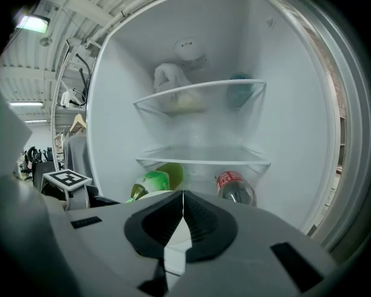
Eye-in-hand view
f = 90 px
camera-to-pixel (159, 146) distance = 0.451 m.
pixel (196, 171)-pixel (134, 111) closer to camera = Pixel (134, 111).
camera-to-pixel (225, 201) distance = 0.078 m.
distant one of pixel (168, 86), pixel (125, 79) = Pixel (168, 86).
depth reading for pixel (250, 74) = 0.214 m.
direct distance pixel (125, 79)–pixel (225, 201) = 0.405 m.
